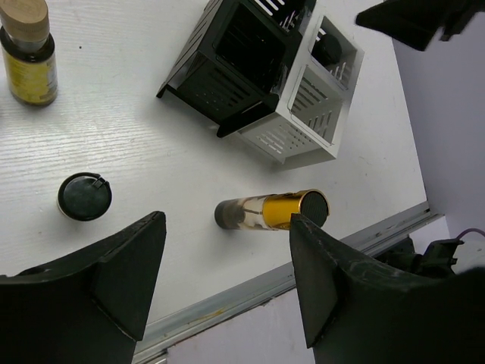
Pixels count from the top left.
- In the direction the gripper is pointing, how far off is the gold label seen at column 32, row 81? Round it.
- 6 inches.
- How far left or right should I steer the arm to line up with the dark cap seen at column 85, row 196? Round it.
- Left 5 inches.
- Quick one: depth of the dark cap seen at column 85, row 196? Round it.
- 10 inches.
